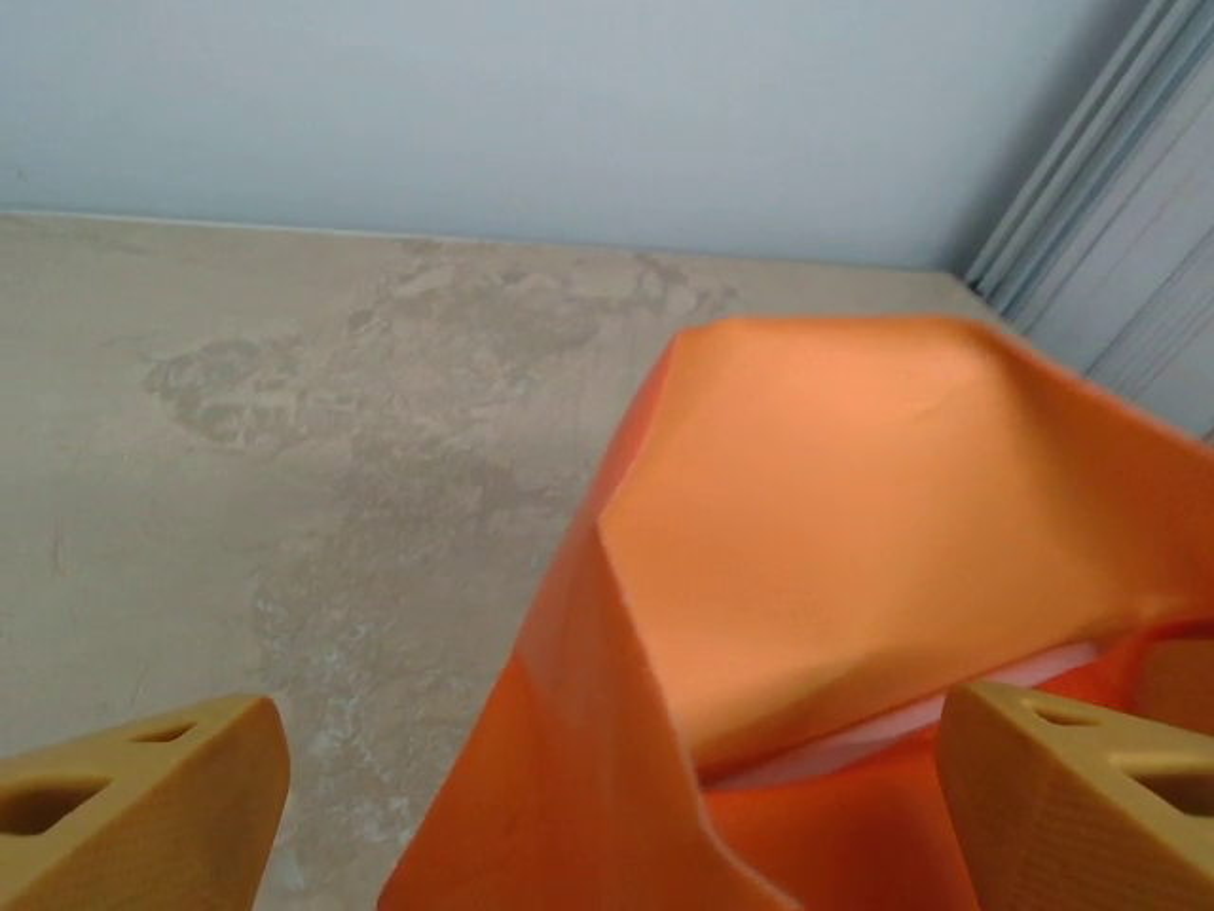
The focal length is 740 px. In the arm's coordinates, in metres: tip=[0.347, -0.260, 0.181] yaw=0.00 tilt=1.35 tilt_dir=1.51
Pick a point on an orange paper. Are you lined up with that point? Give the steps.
Orange paper: at (845, 517)
Where the gripper would land if it went straight down: below the image
Offset right in the image ≈ 0.033 m
Offset up in the image ≈ 0.030 m
Image right, in the arm's axes = (cos(yaw), sin(yaw)) = (cos(0.00), sin(0.00)) = (1.000, 0.000)
Image up, in the arm's axes = (-sin(yaw), cos(yaw)) = (0.000, 1.000)
Move = offset right · image right + offset up · image up = 0.033 · (1.000, 0.000) + 0.030 · (0.000, 1.000) = (0.033, 0.030) m
New position = tip + move = (0.347, -0.260) + (0.033, 0.030) = (0.380, -0.230) m
Distance to move = √(0.033² + 0.030²) = 0.045 m
Lined up (within 0.02 m)? 0.045 ≥ 0.02, so no
